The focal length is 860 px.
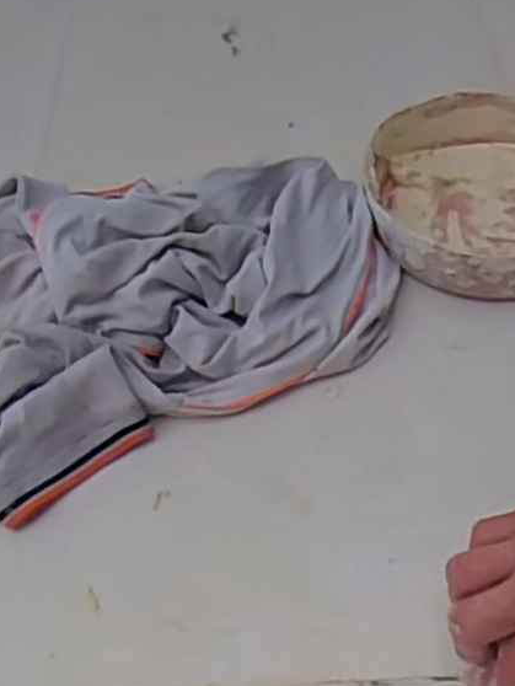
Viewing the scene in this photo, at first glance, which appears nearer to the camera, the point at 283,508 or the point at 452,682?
the point at 452,682

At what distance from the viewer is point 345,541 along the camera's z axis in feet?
1.627

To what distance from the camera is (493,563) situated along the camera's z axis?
40.0 cm

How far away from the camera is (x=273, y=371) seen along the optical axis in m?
0.552

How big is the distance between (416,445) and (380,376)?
0.178 ft

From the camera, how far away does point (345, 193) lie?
0.636 m

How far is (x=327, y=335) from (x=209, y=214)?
116 millimetres

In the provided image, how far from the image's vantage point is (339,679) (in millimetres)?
445

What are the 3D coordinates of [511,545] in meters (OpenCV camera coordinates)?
(0.121, 0.096, 0.404)

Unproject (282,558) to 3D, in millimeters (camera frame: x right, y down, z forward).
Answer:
(14, 124, 490)

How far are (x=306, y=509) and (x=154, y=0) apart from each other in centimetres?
63.5

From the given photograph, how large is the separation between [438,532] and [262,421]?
13.0cm

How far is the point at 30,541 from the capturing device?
20.12 inches

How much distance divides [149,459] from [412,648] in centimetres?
19.6

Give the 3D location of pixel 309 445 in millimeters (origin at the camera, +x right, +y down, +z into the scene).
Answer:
(33, 65, 536)

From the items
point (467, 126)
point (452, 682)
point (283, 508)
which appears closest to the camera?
point (452, 682)

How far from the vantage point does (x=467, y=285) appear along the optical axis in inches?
22.92

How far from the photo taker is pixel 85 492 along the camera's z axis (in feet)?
1.736

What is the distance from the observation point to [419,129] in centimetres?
67.1

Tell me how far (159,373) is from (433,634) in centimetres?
22.9

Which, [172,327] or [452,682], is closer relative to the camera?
[452,682]

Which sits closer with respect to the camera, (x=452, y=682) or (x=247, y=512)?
(x=452, y=682)

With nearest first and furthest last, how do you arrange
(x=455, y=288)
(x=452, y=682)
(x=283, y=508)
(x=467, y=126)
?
(x=452, y=682), (x=283, y=508), (x=455, y=288), (x=467, y=126)
